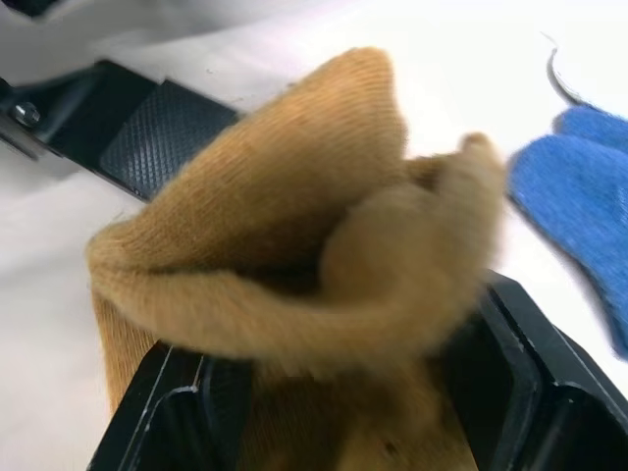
depth to point column 203, row 324 (centimeters)	6.5
point column 243, row 435 camera distance (centimeters)	8.3
point column 31, row 227 depth value (centimeters)	10.6
